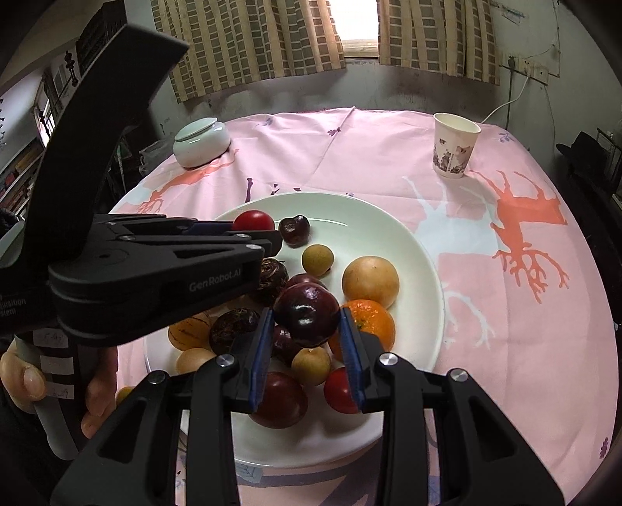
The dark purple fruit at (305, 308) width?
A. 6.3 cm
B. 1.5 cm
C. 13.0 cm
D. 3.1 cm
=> D
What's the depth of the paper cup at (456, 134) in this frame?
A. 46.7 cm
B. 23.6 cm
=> B
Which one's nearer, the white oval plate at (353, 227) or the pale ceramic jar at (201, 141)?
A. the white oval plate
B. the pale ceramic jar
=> A
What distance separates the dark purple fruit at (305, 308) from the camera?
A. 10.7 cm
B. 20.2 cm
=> A
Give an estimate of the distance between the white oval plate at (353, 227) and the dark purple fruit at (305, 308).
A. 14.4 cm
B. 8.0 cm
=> A
